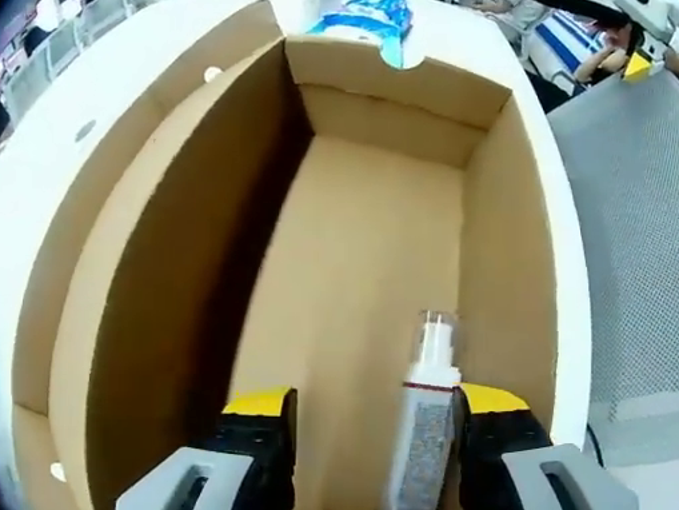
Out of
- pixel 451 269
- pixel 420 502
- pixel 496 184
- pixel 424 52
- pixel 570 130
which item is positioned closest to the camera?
pixel 420 502

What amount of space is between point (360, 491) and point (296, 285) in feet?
0.424

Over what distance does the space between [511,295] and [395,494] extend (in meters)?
0.112

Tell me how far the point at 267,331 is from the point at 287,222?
0.231ft

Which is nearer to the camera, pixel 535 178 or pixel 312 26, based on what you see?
pixel 535 178

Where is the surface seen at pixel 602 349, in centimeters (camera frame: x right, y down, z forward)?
(22.8, 8.3, 15.6)

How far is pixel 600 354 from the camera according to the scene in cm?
15.5

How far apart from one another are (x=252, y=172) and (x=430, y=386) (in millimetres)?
155

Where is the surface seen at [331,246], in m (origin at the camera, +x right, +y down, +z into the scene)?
(-0.005, -0.005, 0.176)

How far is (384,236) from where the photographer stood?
7.14 inches

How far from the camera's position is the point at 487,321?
0.124m

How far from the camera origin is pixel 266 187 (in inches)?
7.23

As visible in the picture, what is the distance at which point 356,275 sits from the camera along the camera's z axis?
0.170 m

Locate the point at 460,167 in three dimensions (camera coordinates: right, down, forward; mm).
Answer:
(97, -72, 206)

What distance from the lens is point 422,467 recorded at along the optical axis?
10.2 centimetres

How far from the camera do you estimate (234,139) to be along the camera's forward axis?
0.132 metres

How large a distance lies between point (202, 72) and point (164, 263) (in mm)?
168

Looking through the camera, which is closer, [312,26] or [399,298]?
[399,298]

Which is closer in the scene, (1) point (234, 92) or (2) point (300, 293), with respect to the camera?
(1) point (234, 92)

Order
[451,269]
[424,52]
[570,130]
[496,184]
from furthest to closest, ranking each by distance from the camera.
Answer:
[424,52]
[570,130]
[451,269]
[496,184]

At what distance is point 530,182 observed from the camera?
0.107 m

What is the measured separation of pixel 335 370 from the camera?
0.147m

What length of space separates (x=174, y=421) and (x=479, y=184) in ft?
0.756
